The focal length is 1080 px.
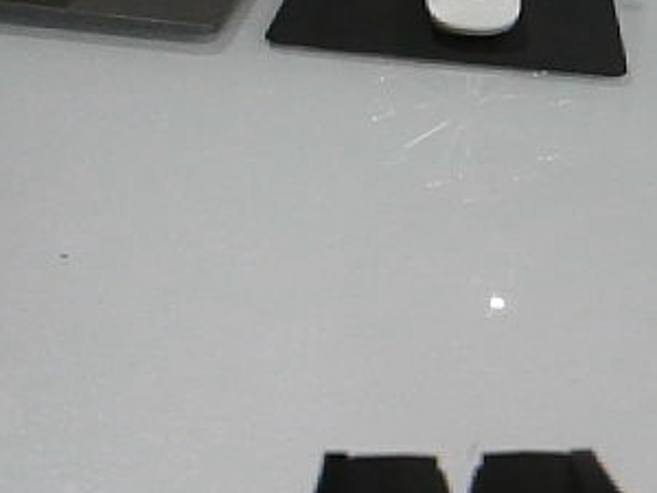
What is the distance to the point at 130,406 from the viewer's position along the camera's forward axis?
364 mm

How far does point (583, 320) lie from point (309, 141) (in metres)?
0.177

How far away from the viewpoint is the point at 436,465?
0.113m

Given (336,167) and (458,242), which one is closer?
(458,242)

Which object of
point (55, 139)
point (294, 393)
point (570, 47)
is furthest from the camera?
point (570, 47)

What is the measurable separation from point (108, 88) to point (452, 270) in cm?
22.4

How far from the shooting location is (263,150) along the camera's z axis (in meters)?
0.513

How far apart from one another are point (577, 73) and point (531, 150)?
10.1 centimetres

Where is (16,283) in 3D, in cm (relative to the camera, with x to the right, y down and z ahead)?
(-11.6, 1.4, 42.0)

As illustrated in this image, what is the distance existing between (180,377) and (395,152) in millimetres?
185

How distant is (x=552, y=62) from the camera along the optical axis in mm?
608

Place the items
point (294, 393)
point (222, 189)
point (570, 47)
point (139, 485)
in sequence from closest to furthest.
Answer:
point (139, 485) < point (294, 393) < point (222, 189) < point (570, 47)

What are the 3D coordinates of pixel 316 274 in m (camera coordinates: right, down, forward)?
(-0.005, 0.011, 0.428)

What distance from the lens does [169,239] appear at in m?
0.447

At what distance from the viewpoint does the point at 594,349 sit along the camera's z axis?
391mm

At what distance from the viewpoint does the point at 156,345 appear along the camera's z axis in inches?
15.36

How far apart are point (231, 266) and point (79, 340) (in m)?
0.068

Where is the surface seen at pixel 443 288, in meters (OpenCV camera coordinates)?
(0.045, 0.016, 0.423)

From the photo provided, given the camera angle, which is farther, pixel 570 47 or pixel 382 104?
pixel 570 47

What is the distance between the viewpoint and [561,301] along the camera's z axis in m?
0.417

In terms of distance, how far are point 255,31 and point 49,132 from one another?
0.519 ft

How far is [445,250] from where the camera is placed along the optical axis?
0.445 m

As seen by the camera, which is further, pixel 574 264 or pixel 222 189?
pixel 222 189
